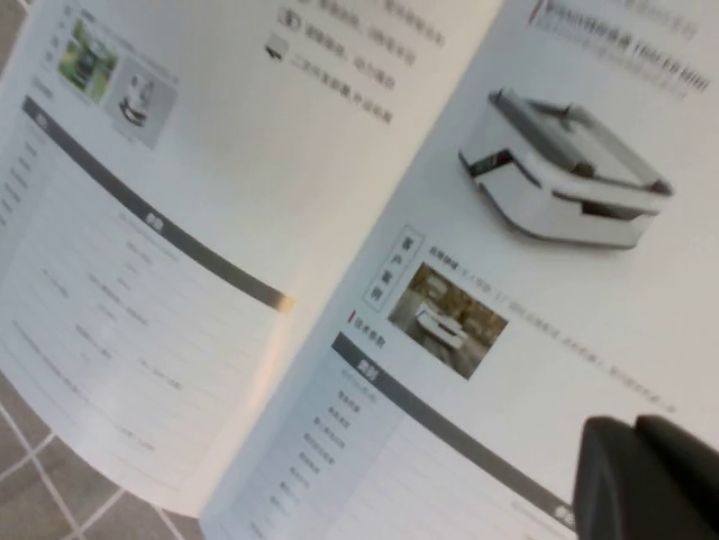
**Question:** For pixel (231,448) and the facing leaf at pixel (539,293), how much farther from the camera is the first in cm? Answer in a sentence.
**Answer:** It's 5.4 centimeters deeper.

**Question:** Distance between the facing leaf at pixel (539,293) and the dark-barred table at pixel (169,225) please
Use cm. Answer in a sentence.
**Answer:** I get 15.3 centimeters.

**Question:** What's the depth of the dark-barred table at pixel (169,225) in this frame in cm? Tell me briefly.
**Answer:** 28.7 centimeters or so.

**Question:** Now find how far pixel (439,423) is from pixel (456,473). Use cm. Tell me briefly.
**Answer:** Around 2.0 centimeters.

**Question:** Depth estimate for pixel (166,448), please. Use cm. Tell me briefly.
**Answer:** Looks like 30.3 centimeters.

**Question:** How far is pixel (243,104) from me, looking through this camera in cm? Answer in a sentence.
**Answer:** That's 26.4 centimeters.

